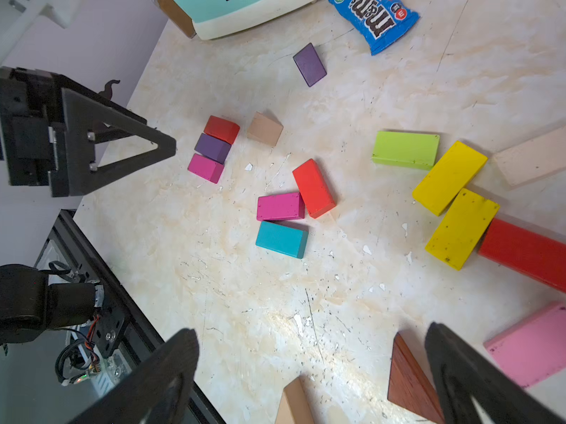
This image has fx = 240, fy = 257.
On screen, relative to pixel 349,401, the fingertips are higher.
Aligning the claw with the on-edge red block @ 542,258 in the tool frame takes 170 mm right and 25 mm down.
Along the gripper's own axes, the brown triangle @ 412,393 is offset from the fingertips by 75 mm right, 110 mm down and 38 mm forward.
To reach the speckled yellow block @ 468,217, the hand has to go right.
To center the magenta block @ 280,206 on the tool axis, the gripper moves 39 mm left and 44 mm down.
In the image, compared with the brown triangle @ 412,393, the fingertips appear higher.
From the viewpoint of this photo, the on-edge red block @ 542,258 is 176 mm away.
